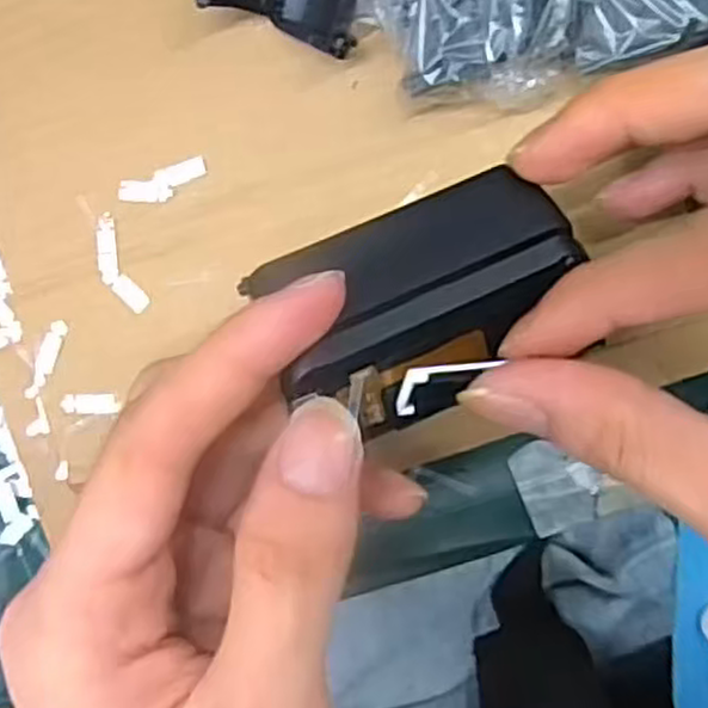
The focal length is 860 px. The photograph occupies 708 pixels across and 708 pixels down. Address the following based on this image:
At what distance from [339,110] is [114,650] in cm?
15.9

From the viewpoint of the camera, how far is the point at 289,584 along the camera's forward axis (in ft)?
0.533

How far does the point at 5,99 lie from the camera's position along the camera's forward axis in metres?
0.267

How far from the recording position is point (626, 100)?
168 millimetres

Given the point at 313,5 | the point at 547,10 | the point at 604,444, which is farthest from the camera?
the point at 313,5

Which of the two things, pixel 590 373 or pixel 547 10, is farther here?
pixel 547 10

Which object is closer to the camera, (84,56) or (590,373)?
(590,373)

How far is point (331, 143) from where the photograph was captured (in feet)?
0.825

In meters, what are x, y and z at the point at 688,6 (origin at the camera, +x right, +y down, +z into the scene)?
(0.085, -0.089, 0.216)

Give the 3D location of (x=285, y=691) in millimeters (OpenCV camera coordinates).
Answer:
(-12, 59, 158)

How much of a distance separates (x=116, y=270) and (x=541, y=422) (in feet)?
0.500

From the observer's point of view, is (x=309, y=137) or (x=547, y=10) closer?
(x=547, y=10)

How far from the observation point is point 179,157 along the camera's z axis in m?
0.259

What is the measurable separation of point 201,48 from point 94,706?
18.2 cm

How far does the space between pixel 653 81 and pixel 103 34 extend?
0.573ft

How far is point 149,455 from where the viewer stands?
159 mm

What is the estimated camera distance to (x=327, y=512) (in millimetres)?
168

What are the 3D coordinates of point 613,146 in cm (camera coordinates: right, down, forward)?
(5.2, -4.2, 17.3)

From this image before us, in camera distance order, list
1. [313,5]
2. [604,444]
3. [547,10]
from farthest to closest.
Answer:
[313,5] → [547,10] → [604,444]

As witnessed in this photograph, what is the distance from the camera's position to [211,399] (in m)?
0.160

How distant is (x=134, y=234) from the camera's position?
0.263 m

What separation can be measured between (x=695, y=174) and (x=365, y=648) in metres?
0.245

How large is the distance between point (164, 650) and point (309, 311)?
2.80 inches
